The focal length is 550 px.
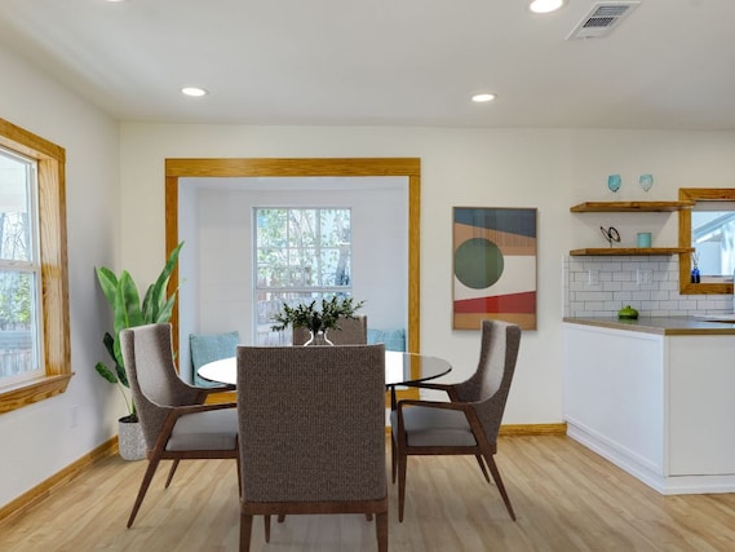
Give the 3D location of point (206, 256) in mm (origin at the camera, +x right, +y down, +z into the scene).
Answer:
(-1599, -192, 5424)

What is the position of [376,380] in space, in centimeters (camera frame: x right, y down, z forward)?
(3, 35, 185)

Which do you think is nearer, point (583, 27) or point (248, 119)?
point (583, 27)

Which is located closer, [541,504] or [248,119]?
[541,504]

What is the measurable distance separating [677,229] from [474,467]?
2.45 m

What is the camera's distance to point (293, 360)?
1807 mm

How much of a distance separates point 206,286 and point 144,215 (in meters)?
1.49

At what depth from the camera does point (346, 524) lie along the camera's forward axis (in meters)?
2.56

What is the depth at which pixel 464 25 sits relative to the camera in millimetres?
2492

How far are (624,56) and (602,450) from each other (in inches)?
95.5

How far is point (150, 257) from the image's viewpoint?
404cm

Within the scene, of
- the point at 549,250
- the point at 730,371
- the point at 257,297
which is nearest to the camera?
the point at 730,371

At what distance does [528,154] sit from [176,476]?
330cm

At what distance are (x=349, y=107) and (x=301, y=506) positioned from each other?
8.54 ft

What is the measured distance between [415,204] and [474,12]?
1851 mm

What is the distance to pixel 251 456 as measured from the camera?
1.88 metres

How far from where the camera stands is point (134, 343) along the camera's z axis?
8.35 ft

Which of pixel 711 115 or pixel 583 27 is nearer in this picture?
pixel 583 27

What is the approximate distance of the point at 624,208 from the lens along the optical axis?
13.2ft

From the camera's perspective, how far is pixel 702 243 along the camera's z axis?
14.3ft

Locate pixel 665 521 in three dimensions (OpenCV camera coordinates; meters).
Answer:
(1.41, 1.16, 2.62)

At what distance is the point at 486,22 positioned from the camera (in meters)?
2.47

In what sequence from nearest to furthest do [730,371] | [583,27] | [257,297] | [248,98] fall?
1. [583,27]
2. [730,371]
3. [248,98]
4. [257,297]
